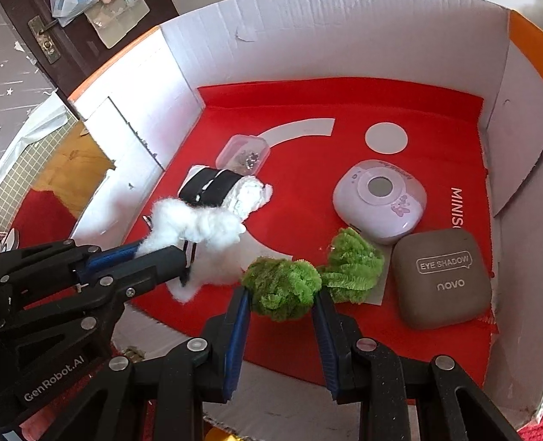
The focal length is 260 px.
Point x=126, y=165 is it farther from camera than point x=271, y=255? Yes.
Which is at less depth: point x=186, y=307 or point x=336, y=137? Point x=186, y=307.
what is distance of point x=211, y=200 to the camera 16.2 cm.
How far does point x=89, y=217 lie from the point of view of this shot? 16.2 cm.
